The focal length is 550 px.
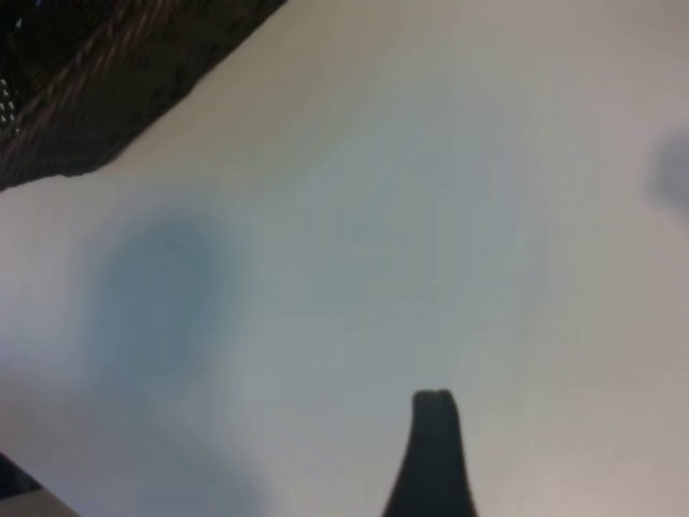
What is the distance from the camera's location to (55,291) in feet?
1.310

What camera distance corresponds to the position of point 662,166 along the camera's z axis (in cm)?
27.7

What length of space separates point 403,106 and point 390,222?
71 mm

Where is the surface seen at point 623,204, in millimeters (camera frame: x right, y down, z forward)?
(139, -21, 281)

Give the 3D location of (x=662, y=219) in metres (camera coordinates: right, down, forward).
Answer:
(0.154, -0.013, 0.273)

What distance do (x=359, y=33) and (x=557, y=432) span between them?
0.846ft

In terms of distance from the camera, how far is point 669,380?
260mm

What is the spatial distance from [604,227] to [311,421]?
0.193m

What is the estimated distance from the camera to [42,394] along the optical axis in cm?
40.2

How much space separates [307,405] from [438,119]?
0.186m

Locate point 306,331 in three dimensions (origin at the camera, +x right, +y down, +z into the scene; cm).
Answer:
(-2.5, 5.1, 33.5)

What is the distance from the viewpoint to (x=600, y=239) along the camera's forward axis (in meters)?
0.282

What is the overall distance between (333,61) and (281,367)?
7.72 inches

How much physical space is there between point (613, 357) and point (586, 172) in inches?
3.72

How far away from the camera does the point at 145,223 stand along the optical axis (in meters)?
0.387

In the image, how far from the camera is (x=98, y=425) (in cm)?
38.1

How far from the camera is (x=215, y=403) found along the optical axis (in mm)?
350

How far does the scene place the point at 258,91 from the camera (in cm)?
37.2
